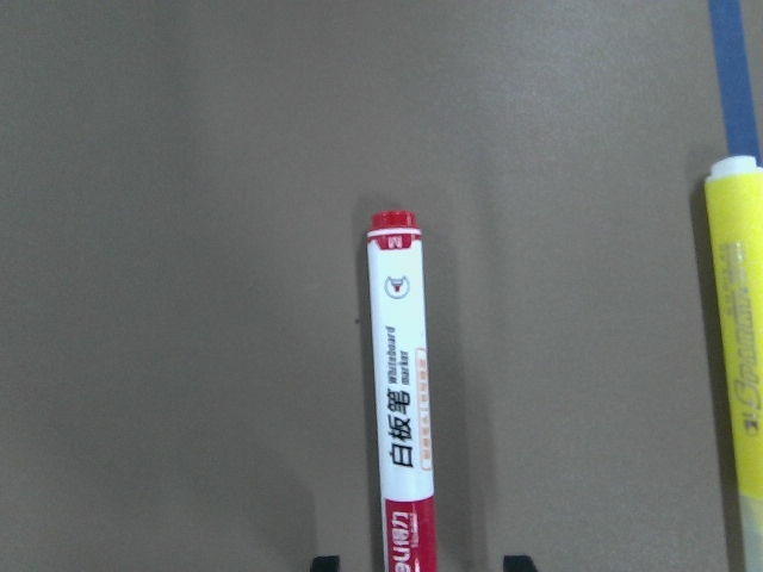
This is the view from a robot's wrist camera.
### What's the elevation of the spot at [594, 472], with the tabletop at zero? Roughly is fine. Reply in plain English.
The spot at [594, 472] is 0 in above the tabletop.

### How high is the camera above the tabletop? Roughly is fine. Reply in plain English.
The camera is 7 in above the tabletop.

